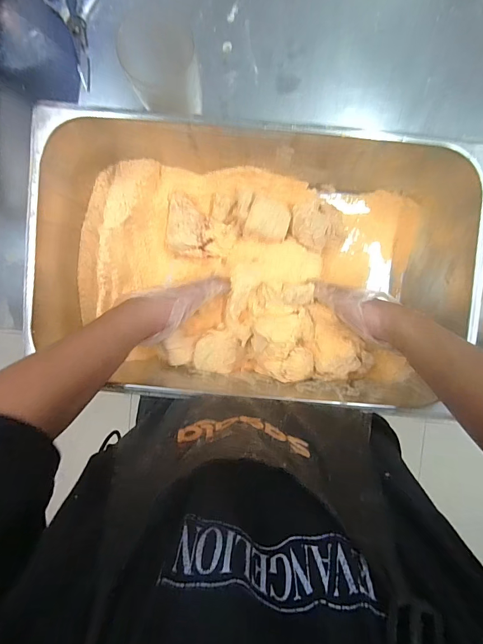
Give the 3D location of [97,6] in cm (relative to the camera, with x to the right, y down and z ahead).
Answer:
(-21.4, -46.7, 50.6)

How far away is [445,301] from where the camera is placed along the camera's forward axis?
17.51 inches

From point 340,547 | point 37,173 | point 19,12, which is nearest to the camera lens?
point 340,547

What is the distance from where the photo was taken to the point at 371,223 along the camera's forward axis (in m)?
0.542

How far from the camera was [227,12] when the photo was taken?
1.684 feet

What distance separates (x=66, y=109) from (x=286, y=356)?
1.265 ft

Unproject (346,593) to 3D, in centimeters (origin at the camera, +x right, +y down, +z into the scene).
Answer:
(5.3, 13.8, 18.3)

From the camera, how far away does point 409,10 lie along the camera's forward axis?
50.6cm

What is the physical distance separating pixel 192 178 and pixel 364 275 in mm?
305

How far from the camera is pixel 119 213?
48.4cm

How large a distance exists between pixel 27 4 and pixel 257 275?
1.718 ft

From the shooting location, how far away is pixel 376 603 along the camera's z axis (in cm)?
17.8

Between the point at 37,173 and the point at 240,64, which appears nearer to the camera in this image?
the point at 37,173

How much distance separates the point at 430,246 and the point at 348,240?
114 mm

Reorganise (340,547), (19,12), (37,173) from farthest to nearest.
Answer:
(19,12) > (37,173) > (340,547)

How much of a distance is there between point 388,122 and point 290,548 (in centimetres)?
58.1

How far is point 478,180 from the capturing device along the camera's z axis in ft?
1.295

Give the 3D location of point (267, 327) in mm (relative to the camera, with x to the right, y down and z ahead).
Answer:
(32, 6, 434)

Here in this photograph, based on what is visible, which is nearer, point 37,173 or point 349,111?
point 37,173

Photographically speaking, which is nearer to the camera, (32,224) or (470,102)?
(32,224)

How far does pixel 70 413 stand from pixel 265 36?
585mm

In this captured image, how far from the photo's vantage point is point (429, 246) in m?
0.492

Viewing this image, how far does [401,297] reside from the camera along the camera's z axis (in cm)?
54.1
